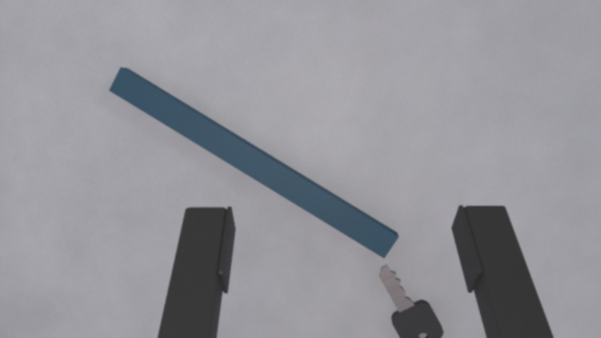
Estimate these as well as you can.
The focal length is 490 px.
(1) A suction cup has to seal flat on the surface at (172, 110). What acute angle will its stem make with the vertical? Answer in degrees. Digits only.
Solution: 0
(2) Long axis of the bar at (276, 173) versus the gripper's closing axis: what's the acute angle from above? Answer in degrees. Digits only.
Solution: 31
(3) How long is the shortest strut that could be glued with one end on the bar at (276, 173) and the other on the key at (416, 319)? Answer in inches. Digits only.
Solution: 0.2
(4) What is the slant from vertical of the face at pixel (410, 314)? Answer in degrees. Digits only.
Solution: 90
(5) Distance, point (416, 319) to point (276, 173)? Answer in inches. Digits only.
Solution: 3.4
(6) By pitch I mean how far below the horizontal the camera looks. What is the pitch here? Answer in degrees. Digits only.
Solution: 79
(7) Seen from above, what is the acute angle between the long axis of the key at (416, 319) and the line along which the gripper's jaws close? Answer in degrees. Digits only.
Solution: 61
